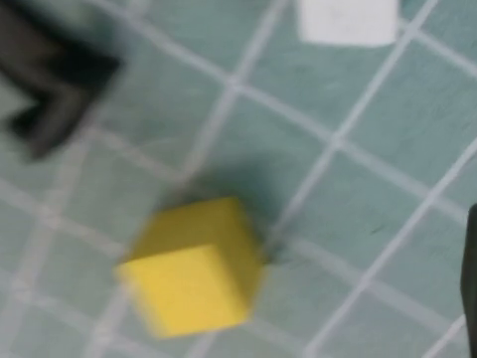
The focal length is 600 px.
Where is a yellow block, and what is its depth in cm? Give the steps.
Location: (193, 268)
Opposite edges: (131, 285), (261, 252)
Apparent size = √((261 − 131)² + (285 − 252)²) = 134 px
Real size ≈ 4.9 cm
Distance = focal length × real size / apparent size = 600 × 4.9 / 134 = 21.9 cm
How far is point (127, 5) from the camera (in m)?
0.196
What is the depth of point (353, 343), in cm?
24.9
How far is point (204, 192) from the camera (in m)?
0.227
